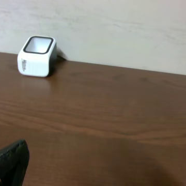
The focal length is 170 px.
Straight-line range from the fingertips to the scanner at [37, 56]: 43.0 centimeters.
